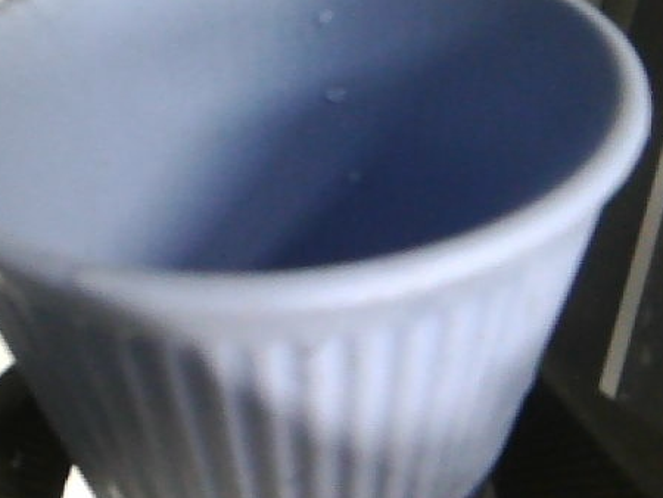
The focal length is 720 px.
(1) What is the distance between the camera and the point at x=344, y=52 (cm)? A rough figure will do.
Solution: 12 cm
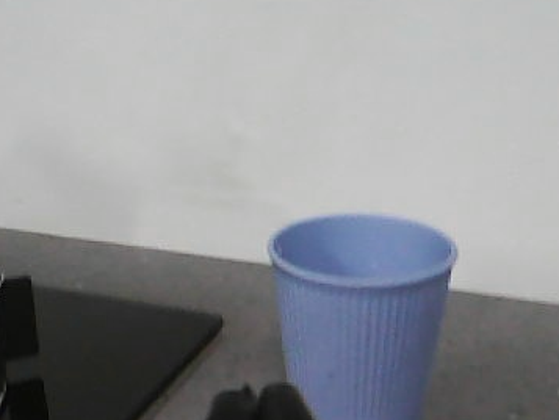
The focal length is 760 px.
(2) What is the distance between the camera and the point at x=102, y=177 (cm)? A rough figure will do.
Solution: 61 cm
